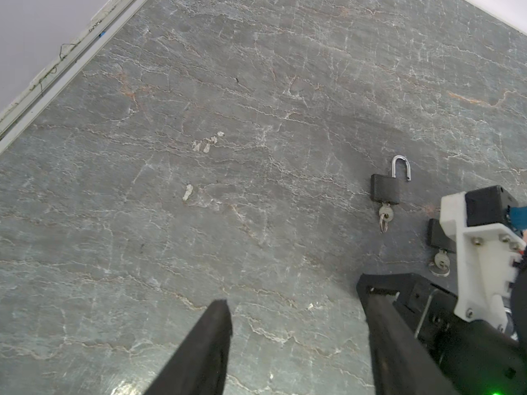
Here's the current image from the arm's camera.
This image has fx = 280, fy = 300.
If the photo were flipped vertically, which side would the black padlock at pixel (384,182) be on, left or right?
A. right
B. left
A. right
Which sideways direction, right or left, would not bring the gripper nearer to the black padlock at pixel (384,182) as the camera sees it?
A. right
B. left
B. left
